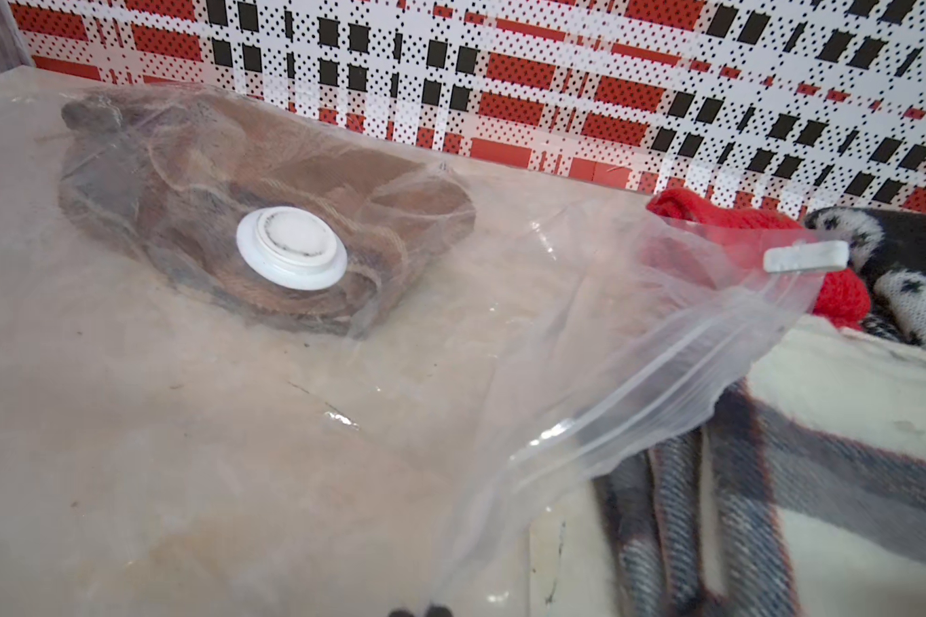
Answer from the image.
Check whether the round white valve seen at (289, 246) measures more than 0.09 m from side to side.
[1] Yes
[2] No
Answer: 2
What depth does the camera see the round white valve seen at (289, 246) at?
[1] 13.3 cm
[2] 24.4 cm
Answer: 2
